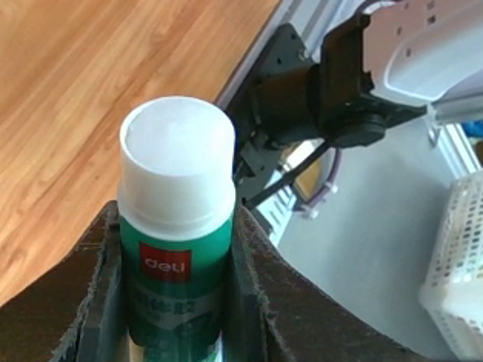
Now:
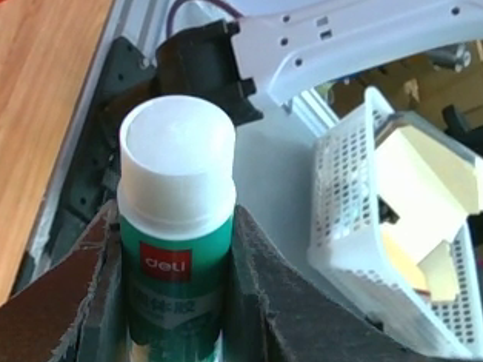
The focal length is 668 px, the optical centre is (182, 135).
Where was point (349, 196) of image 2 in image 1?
[479, 243]
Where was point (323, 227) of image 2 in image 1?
[444, 267]
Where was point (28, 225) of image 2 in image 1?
hidden
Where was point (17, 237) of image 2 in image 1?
hidden
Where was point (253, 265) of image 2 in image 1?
on the gripper
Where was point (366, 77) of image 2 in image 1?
out of view
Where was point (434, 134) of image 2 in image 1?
out of view
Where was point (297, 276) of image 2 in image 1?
on the gripper
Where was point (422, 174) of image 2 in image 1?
out of view
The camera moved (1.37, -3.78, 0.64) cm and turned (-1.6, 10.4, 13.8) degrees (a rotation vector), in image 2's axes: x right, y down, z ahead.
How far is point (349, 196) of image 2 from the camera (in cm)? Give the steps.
Same point in image 1: (479, 243)
Lens distortion: small
Without the rotation = (479, 243) rotated by (1.6, -10.4, -13.8) degrees = (357, 163)
Disparity in y = 163 - 196 = -33 px
Pixels from centre = 163 - 135 = 28 px
Depth = (focal length * move down - pixels from centre * move ahead) / disparity = (668 * (-3.78) - 28 * 0.64) / (-33) = (-2525.04 - 17.92) / (-33) = -2542.96 / (-33) = 77.1 cm
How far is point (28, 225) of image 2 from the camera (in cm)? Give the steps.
Same point in image 1: hidden, so can't triangulate
Estimated depth ≈ 48.6 cm
